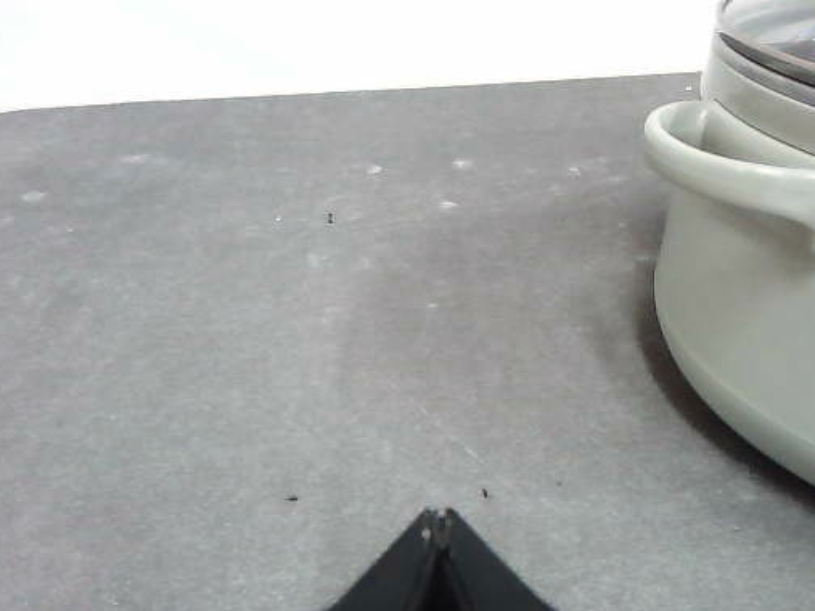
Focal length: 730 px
* **TCP delta to the pot at (812, 307):** 11.0 cm right, 1.8 cm up, 9.6 cm forward
